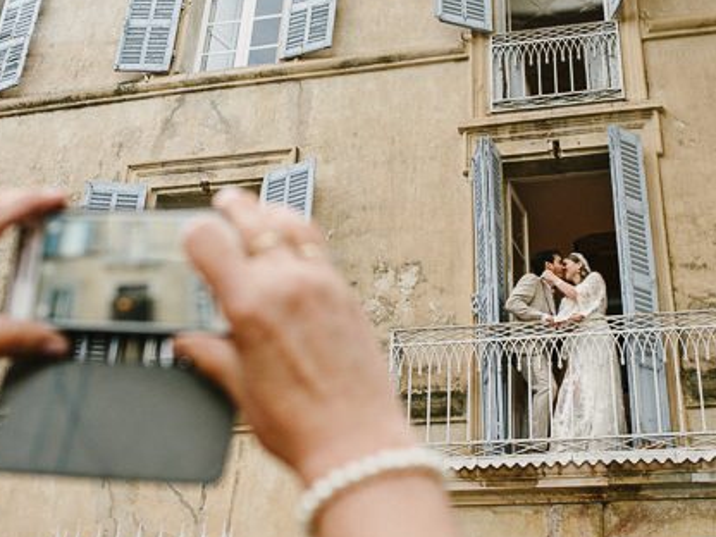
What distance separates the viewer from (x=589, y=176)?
30.6 ft

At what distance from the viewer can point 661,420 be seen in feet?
23.2

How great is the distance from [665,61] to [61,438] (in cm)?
857

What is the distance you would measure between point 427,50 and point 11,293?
8.68m

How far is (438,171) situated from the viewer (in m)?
8.94

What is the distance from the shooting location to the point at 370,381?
1010 millimetres

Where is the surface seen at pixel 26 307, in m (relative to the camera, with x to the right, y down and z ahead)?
(-0.40, 0.05, 1.21)

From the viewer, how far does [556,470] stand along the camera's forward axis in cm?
690

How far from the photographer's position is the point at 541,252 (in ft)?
35.6

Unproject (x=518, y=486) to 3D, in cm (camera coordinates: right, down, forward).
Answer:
(113, 152, 700)

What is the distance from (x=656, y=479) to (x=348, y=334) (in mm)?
6248

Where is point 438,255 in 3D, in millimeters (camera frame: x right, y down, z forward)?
(687, -112, 8537)

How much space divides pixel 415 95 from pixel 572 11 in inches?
121

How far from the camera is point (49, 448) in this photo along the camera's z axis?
3.81 feet

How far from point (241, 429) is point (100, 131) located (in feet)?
12.3

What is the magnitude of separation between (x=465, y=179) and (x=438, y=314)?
4.29 ft

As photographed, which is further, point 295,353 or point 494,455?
point 494,455

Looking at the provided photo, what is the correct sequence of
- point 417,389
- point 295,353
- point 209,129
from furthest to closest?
point 209,129
point 417,389
point 295,353

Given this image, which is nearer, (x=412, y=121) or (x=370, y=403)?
(x=370, y=403)

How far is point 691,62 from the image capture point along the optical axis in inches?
347

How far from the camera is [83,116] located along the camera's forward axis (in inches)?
407

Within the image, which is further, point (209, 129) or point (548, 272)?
point (209, 129)

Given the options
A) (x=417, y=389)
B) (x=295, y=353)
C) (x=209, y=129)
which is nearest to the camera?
(x=295, y=353)
